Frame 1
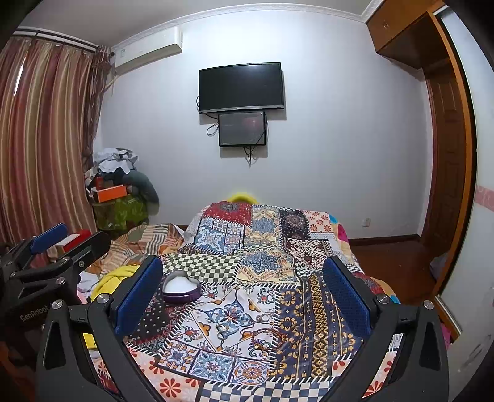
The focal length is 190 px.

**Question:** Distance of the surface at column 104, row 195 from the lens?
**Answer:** 1.3 m.

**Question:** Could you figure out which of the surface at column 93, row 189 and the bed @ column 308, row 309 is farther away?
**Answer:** The surface at column 93, row 189.

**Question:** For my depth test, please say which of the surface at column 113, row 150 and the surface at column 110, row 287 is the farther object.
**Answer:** The surface at column 113, row 150.

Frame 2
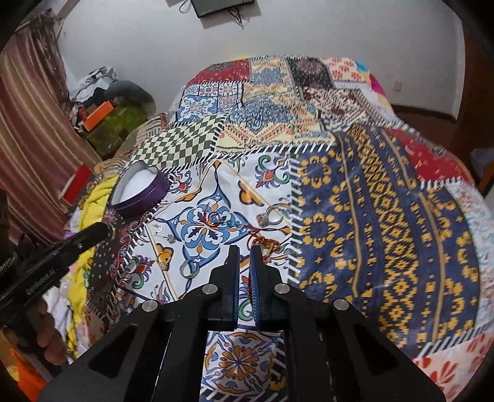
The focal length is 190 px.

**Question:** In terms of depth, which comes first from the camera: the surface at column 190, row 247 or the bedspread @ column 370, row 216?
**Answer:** The bedspread @ column 370, row 216.

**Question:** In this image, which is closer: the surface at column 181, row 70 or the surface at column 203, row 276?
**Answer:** The surface at column 203, row 276.

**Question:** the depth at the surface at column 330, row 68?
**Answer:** 0.5 m.

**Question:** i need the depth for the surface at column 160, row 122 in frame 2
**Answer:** 0.9 m.

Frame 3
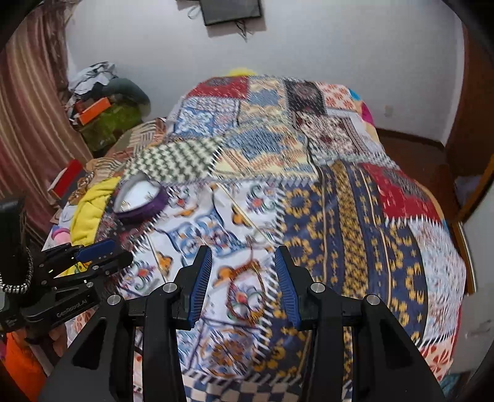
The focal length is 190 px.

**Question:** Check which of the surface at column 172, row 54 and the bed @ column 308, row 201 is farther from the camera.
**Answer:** The surface at column 172, row 54.

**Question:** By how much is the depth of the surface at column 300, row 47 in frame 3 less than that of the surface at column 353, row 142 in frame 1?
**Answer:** 0.5 m.

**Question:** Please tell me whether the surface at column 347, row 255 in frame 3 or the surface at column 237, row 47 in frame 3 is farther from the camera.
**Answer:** The surface at column 237, row 47 in frame 3.

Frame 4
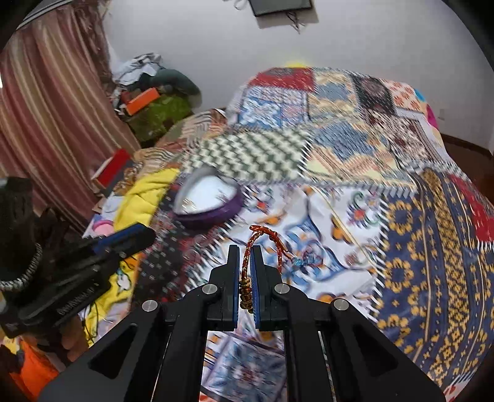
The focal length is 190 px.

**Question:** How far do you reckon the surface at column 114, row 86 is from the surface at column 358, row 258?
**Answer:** 2.3 m.

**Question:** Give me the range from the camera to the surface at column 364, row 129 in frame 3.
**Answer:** 0.5 m.

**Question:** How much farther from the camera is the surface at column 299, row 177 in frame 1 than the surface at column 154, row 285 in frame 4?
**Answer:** 1.4 m.

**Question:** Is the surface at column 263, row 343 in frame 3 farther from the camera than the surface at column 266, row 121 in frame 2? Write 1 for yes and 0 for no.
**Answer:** 0

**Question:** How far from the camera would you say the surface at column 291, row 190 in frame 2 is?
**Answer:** 0.2 m.

